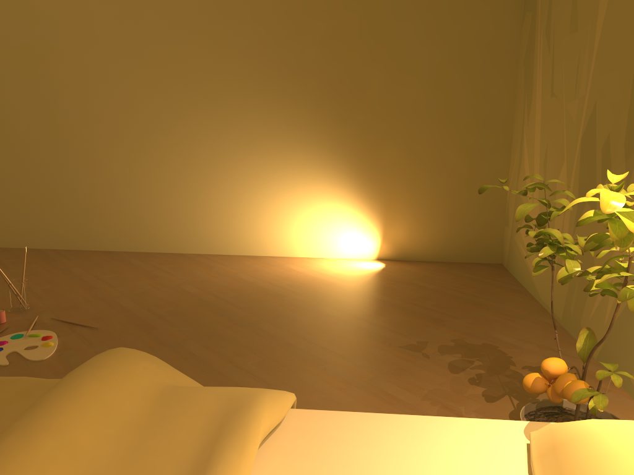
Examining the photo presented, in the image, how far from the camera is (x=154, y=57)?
12.5 ft

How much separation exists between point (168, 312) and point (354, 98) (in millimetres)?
1918

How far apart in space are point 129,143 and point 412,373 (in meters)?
2.74

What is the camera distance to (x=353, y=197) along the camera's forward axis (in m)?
3.89

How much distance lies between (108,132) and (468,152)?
100 inches

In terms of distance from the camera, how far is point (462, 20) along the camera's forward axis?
3591 millimetres

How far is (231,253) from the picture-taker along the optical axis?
13.3 ft

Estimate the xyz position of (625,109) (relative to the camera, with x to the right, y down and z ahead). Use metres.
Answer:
(1.20, -0.50, 2.14)

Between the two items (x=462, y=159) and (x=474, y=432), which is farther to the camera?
(x=462, y=159)

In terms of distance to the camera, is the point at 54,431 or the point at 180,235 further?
the point at 180,235

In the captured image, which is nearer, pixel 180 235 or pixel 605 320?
pixel 605 320

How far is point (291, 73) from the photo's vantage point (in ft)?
12.3

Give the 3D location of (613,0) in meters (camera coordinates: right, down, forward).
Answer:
(1.22, -0.98, 2.26)

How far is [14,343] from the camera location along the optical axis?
2412mm

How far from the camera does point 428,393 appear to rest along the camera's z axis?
2032 millimetres

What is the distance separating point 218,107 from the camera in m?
3.84

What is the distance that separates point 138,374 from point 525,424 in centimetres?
81

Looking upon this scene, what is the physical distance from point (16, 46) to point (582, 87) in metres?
3.65

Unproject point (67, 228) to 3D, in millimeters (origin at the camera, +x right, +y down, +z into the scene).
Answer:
(-1866, -67, 4112)

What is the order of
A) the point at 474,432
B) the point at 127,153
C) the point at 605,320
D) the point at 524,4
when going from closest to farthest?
the point at 474,432 < the point at 605,320 < the point at 524,4 < the point at 127,153

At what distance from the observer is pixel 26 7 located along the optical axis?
3.80 meters

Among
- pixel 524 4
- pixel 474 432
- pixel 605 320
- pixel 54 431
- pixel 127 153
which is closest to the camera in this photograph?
pixel 54 431

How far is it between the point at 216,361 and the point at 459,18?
2.71 metres
